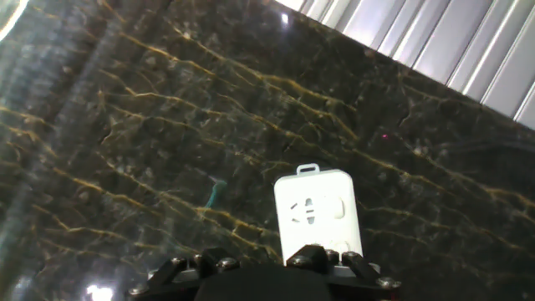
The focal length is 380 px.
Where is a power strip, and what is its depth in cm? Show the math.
Position in the image: (314, 193)
Edges: (277, 217), (355, 207)
Size in the image = √((355 − 277)² + (217 − 207)²) = 79 px
Physical size ≈ 7.3 cm
Depth = focal length × physical size / size in the image = 380 × 7.3 / 79 = 35.1 cm
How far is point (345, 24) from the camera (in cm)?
38.1
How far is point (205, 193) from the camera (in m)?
0.377
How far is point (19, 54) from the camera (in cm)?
36.9
